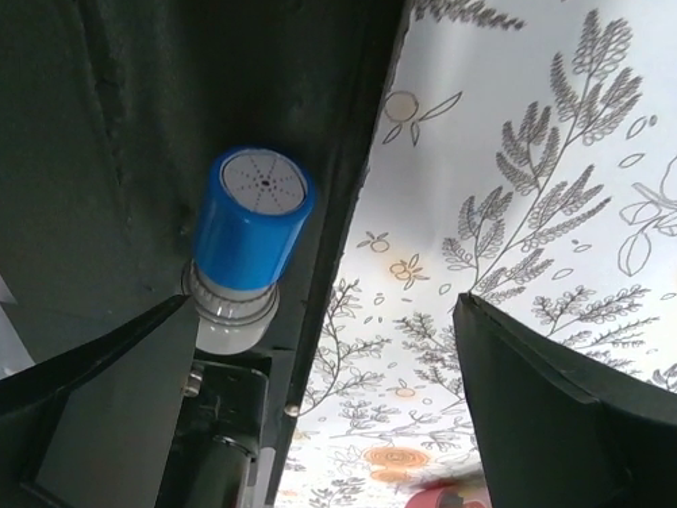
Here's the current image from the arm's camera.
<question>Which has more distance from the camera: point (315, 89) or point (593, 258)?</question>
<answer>Point (593, 258)</answer>
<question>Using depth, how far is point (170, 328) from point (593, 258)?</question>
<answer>12.2 centimeters</answer>
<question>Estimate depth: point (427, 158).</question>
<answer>13.4 centimeters</answer>
